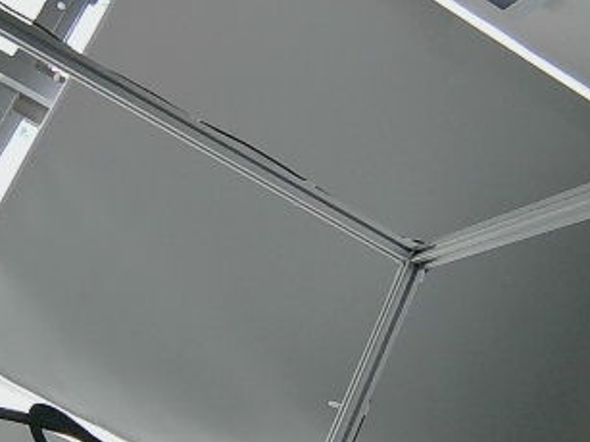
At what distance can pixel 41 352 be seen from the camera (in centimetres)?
239.6

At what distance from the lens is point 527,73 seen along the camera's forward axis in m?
3.046

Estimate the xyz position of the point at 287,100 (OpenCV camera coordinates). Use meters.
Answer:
(-0.026, -0.369, 2.797)

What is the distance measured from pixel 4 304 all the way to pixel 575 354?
1.795m

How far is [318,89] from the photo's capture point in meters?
2.830

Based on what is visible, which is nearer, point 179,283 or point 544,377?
point 179,283

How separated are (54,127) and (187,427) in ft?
3.057

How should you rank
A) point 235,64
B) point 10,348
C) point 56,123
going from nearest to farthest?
1. point 10,348
2. point 56,123
3. point 235,64

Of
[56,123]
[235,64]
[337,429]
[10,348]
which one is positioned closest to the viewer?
[337,429]

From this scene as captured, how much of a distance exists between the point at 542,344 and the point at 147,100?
1955mm

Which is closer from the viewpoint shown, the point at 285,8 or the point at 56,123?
the point at 56,123

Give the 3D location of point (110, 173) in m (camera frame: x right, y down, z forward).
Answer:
(-0.529, -0.135, 2.542)

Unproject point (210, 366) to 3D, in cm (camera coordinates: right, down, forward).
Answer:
(-24.2, 41.5, 252.9)

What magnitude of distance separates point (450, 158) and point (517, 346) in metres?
0.637

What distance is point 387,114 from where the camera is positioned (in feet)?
9.466

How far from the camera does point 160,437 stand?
2.449 metres

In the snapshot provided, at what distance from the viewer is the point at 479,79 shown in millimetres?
2991

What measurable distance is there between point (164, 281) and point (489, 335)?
105.5 cm

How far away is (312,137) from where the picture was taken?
2805mm

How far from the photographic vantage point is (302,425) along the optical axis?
2.587 metres

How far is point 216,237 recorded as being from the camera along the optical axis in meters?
2.599

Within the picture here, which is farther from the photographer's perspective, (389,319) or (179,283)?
(179,283)

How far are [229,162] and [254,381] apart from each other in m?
1.308
